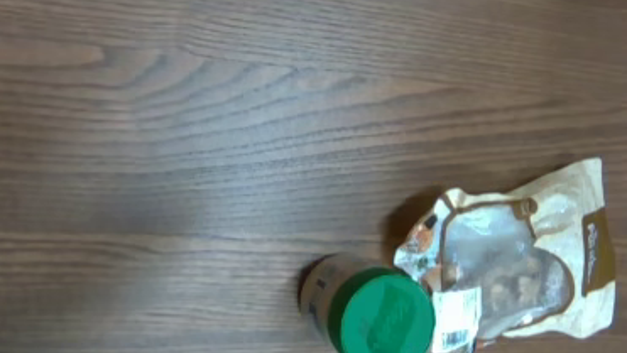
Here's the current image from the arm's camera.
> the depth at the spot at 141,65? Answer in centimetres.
Around 36.8 centimetres
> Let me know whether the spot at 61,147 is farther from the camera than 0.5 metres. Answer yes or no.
No
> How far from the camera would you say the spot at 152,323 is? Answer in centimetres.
Around 37.1 centimetres
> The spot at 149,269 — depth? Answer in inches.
Around 14.6 inches
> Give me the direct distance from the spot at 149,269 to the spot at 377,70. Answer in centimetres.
Around 22.1 centimetres
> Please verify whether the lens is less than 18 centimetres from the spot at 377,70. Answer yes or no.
No
